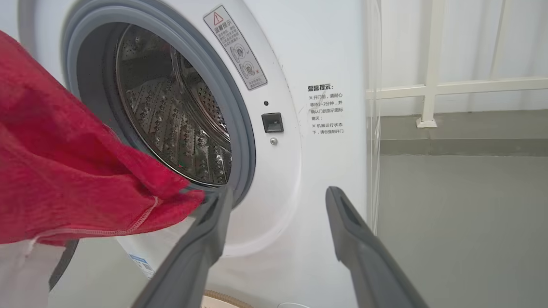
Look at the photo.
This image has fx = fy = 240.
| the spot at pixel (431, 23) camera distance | 71 cm |
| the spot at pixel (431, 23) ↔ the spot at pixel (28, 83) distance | 93 cm |
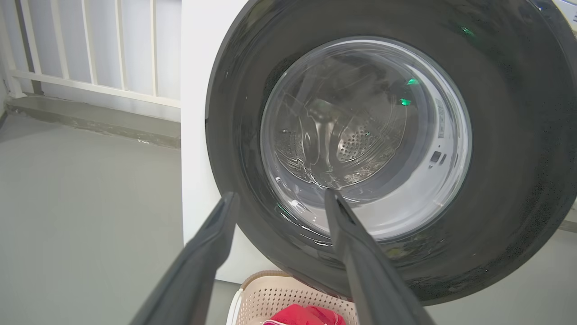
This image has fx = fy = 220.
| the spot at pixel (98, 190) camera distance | 79 cm |
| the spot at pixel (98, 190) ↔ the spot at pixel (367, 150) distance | 93 cm |
